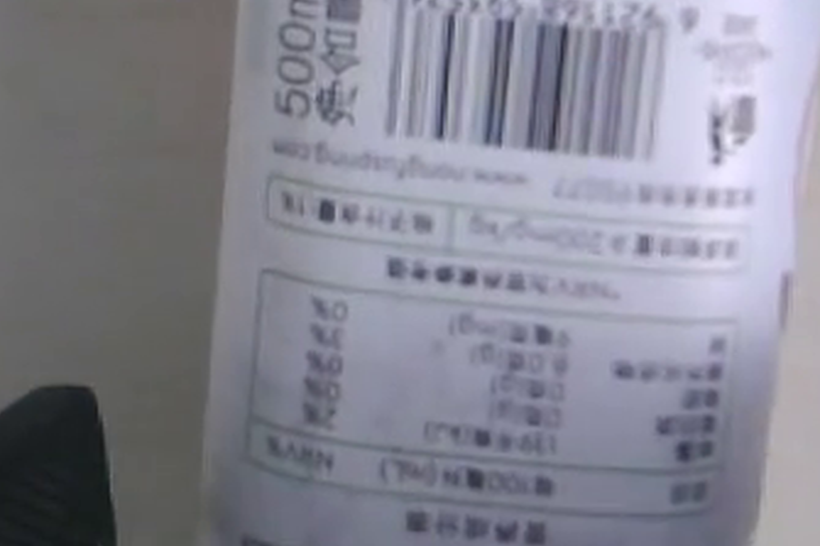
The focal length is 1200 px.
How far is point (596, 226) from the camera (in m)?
0.115
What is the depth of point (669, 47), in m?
0.113
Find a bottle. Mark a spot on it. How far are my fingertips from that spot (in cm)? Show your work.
Where the fingertips would meet: at (520, 471), depth ~ 12.0 cm
Bottle: at (534, 20), depth ~ 11.2 cm
Forward = object depth - fingertip depth = 11.2 - 12.0 = -0.8 cm
Right of the fingertips ~ 0.1 cm
Down from the fingertips ~ -4.4 cm
Distance = sqrt(forward**2 + right**2 + down**2) = sqrt((-0.8)**2 + 0.1**2 + (-4.4)**2) = 4.5 cm
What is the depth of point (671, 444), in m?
0.119
